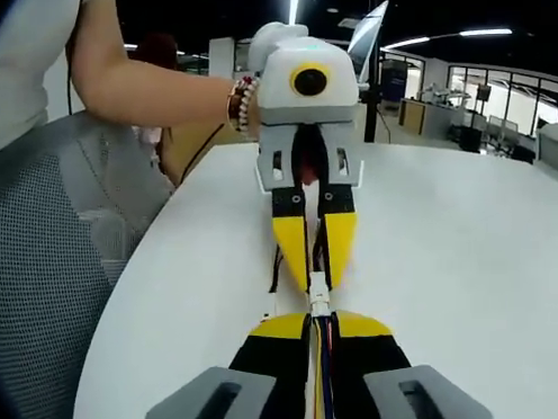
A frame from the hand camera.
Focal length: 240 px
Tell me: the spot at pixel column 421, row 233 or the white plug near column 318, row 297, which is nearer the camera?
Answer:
the white plug near column 318, row 297
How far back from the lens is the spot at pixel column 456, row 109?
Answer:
approximately 363.2 centimetres
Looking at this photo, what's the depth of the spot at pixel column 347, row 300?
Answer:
approximately 16.9 centimetres
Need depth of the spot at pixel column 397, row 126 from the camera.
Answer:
approximately 452.7 centimetres
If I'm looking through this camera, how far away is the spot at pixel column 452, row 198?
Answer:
approximately 30.3 centimetres
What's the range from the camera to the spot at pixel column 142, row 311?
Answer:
approximately 16.1 centimetres
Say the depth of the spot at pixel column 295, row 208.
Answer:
approximately 15.3 centimetres
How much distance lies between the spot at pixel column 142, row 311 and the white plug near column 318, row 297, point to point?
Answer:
approximately 14.5 centimetres
